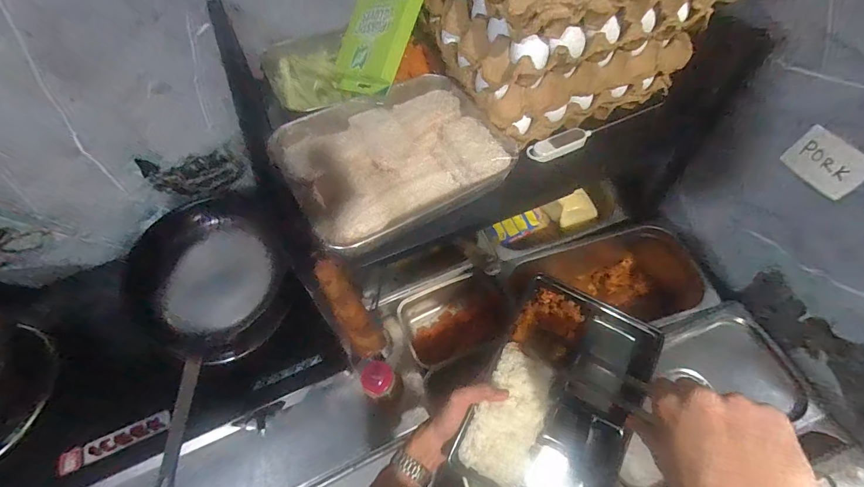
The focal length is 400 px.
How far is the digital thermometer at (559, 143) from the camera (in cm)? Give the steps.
Endpoints: (527, 157), (592, 131)
True span: about 9.1 cm
Apparent span = sqrt((592 - 527)^2 + (157 - 131)^2) = 70 px
Distance = focal length * true span / apparent span = 400 * 9.1 / 70 = 52.0 cm
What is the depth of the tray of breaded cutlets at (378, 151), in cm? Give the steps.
Endpoints: (295, 200), (481, 113)
True span: about 24.8 cm
Apparent span = sqrt((481 - 295)^2 + (200 - 113)^2) = 205 px
Distance = focal length * true span / apparent span = 400 * 24.8 / 205 = 48.4 cm
